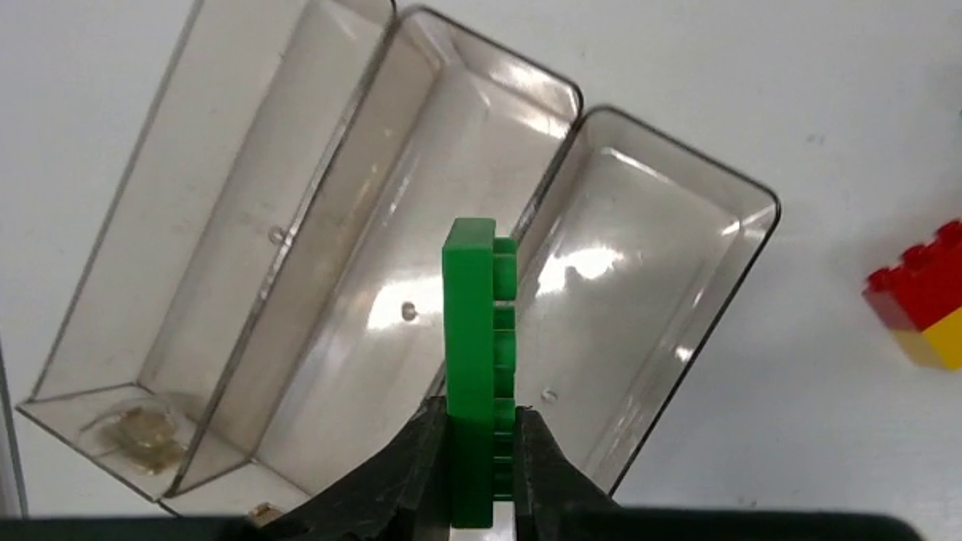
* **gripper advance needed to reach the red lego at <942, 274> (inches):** 3.4
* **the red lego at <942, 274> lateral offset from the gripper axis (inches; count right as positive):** 6.6
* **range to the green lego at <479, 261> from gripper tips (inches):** 1.8
